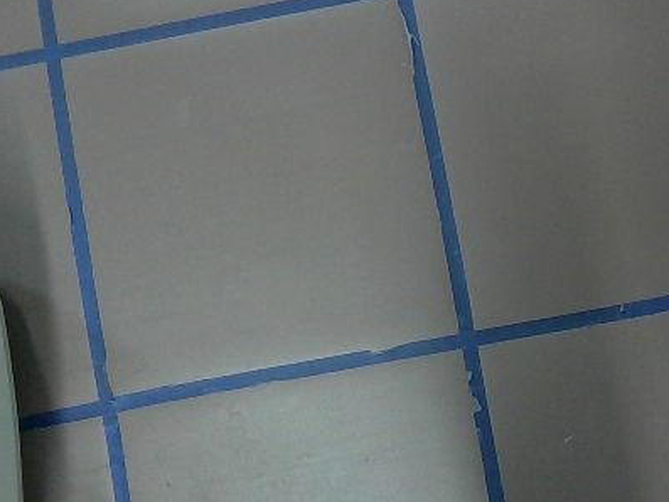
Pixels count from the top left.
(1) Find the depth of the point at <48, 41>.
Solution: 21.6 in.
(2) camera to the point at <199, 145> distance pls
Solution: 20.9 in.
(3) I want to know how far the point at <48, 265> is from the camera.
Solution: 21.2 in.
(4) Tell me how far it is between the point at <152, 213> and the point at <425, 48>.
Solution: 8.3 in.
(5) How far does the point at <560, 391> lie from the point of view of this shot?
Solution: 19.4 in.
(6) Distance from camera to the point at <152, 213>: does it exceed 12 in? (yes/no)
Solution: Yes.
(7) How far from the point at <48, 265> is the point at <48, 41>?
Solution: 6.0 in.
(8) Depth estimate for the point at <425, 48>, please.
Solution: 20.4 in.
